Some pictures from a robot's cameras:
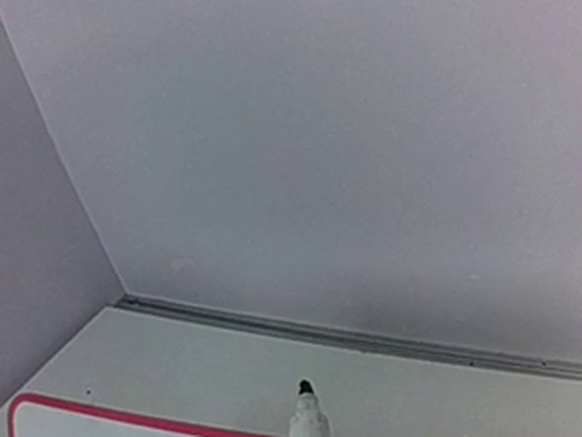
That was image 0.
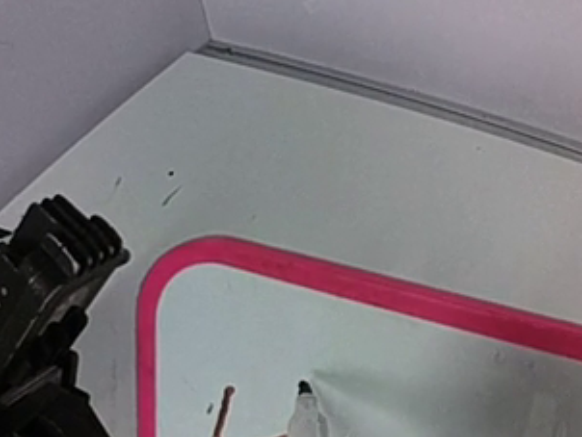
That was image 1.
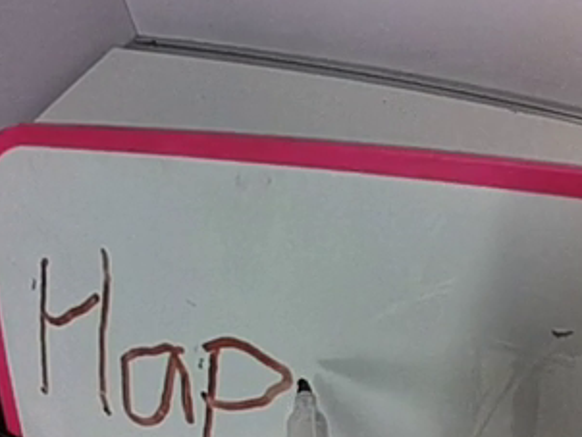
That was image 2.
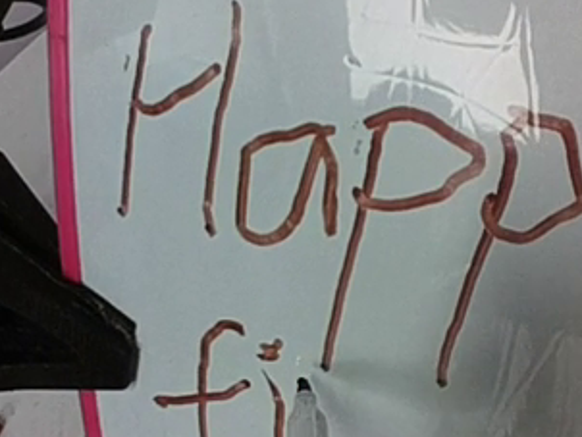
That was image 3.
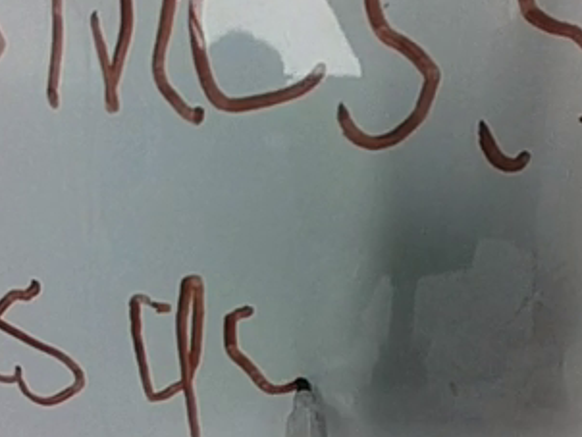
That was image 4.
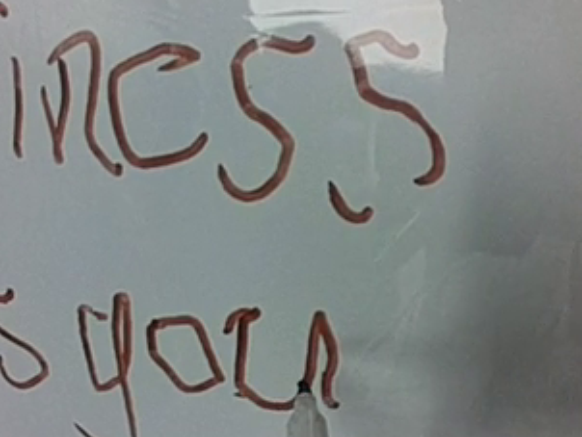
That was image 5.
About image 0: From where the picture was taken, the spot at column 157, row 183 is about 0.885 metres away.
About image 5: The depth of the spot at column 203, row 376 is 0.177 metres.
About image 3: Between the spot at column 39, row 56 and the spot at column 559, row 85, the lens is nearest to the spot at column 559, row 85.
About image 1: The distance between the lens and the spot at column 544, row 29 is 0.511 metres.
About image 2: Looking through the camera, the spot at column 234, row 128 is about 0.605 metres away.
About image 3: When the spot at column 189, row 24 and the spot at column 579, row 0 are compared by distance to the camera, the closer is the spot at column 579, row 0.
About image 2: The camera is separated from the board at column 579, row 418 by 0.133 metres.
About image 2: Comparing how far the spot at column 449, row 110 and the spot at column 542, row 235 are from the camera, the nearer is the spot at column 542, row 235.
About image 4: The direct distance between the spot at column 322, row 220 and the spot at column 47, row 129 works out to 0.063 metres.
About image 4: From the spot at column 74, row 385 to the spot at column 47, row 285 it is 0.029 metres.
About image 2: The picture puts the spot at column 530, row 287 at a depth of 0.131 metres.
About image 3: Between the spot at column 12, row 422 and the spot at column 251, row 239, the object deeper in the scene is the spot at column 12, row 422.
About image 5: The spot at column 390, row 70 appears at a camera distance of 0.135 metres.
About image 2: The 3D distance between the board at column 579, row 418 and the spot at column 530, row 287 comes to 0.033 metres.
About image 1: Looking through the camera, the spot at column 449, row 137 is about 0.566 metres away.
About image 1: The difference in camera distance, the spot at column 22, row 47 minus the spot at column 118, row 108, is -0.093 metres.
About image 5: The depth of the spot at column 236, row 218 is 0.157 metres.
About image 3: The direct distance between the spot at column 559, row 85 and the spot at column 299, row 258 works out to 0.065 metres.
